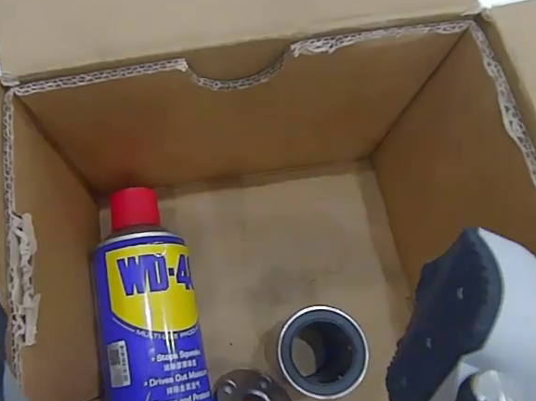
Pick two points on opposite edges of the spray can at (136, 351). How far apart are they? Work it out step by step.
Real size ~ 6.1 cm
Edges: (100, 356), (202, 344)
Size in pixels = sqrt((202 - 100)**2 + (356 - 344)**2) = 103 px
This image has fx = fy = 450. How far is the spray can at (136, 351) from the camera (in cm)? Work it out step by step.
Depth = focal length * real size / size in pixels = 450 * 6.1 / 103 = 26.7 cm
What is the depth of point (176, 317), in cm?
26.4
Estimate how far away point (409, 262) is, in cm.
31.4
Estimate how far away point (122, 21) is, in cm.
20.2
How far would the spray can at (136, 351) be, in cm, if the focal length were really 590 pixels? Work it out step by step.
Depth = focal length * real size / size in pixels = 590 * 6.1 / 103 = 34.9 cm
